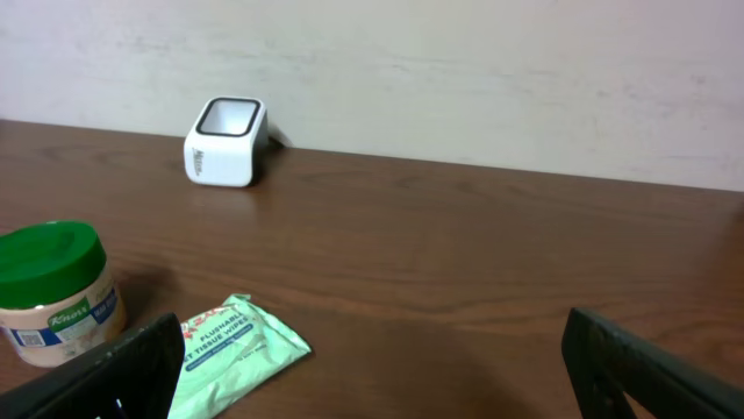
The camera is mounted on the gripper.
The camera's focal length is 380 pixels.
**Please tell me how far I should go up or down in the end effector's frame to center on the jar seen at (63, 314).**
down by 8.7 cm

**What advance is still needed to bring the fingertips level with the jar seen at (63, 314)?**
11.2 cm

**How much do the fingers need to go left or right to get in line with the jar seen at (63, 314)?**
left by 19.2 cm

